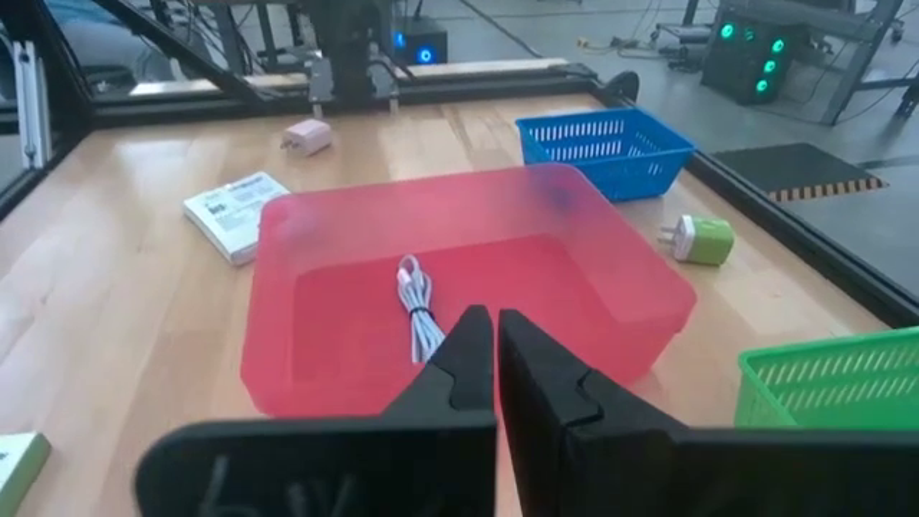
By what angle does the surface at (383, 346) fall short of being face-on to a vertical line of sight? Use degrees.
0
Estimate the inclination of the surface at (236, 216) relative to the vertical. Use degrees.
89
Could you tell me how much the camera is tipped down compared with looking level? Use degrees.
39
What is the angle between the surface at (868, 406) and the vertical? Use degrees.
24
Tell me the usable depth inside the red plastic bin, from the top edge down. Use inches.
2.5
